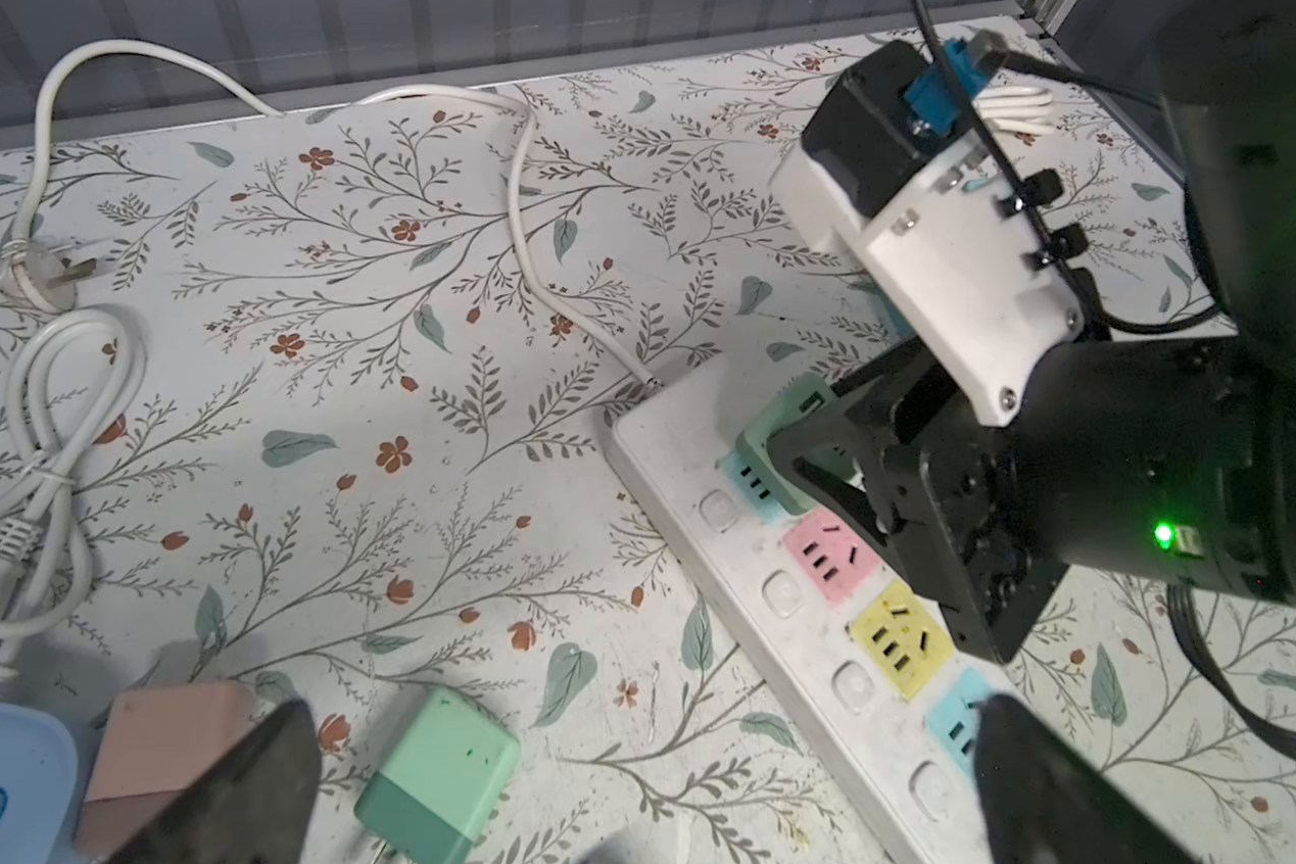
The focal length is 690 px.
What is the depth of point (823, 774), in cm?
28.4
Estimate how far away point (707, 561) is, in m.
0.295
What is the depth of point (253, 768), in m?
0.080
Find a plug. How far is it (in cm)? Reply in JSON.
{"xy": [430, 797], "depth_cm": 23.9}
